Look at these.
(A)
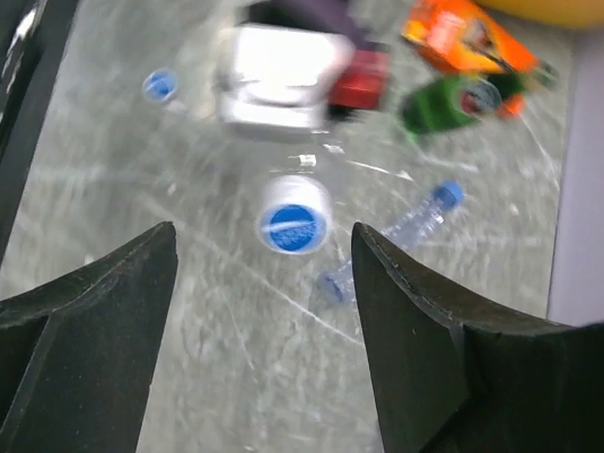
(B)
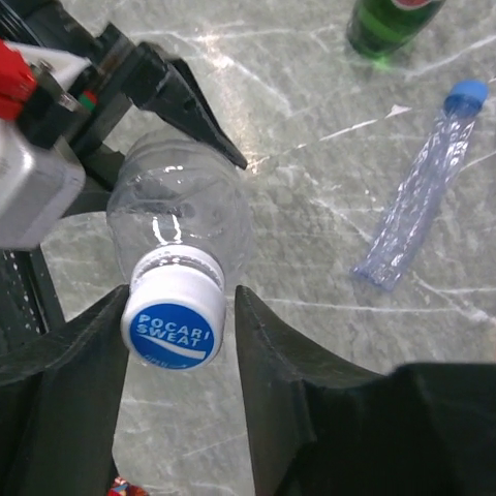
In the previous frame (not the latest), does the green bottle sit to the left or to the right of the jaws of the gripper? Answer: Right.
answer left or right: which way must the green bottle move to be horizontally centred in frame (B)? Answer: Left.
